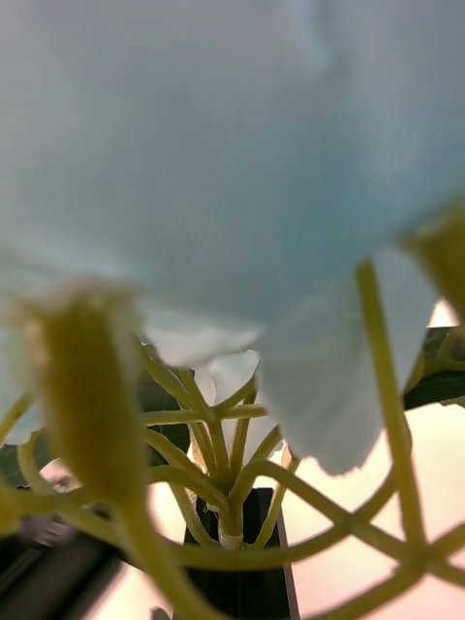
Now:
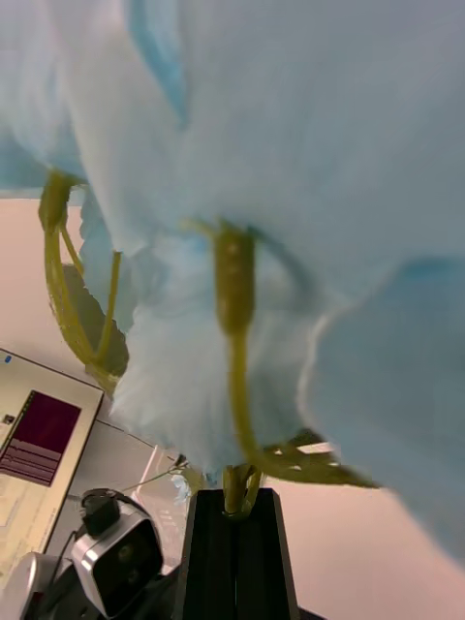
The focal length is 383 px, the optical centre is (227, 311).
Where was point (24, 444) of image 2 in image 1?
out of view
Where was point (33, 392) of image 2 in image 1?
out of view
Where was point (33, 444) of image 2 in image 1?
out of view
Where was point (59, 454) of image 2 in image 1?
out of view
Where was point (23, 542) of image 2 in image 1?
out of view
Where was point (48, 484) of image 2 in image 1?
out of view
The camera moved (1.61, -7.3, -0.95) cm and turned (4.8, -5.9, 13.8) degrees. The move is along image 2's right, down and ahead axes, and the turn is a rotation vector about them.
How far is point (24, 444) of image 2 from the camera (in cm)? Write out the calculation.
Same point in image 1: out of view, so can't triangulate
Estimated depth ≈ 182.4 cm
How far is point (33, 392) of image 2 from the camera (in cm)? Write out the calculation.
Same point in image 1: out of view, so can't triangulate
Estimated depth ≈ 194.0 cm
